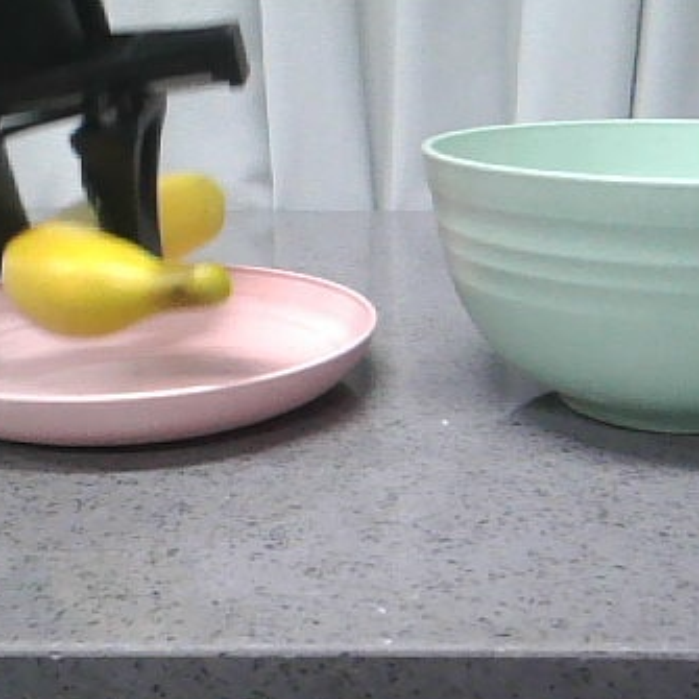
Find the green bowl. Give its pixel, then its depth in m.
(645, 276), 0.307 m
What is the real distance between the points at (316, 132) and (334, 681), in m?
0.65
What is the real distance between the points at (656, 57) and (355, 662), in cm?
68.6
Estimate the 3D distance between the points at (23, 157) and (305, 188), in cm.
23.2
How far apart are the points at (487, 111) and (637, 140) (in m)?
0.38
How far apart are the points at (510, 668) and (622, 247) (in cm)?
13.4
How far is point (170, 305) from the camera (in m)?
0.32
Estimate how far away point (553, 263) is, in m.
0.32
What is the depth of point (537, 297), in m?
0.33
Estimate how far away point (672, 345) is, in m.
0.32
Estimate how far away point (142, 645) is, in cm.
25.1
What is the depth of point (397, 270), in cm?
85.6
